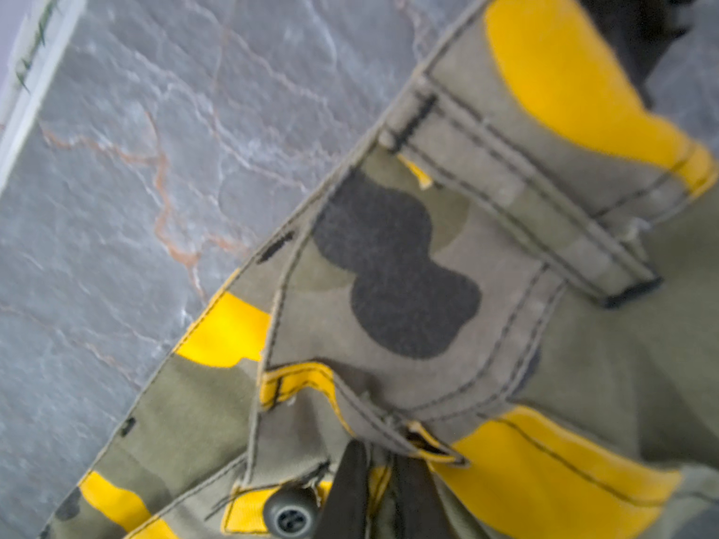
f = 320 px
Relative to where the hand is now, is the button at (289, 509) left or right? Left
